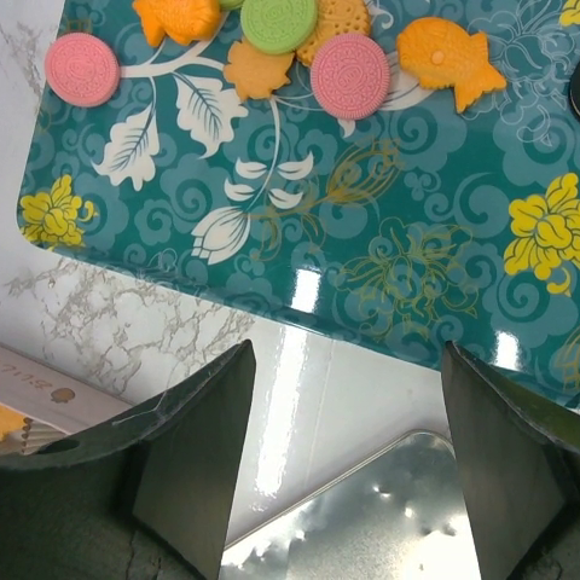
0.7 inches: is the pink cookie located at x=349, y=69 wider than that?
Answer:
yep
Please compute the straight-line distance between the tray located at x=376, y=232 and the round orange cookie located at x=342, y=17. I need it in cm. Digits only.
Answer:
12.2
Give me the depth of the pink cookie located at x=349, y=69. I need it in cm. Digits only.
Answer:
25.8
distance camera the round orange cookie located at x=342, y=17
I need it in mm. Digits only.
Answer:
262
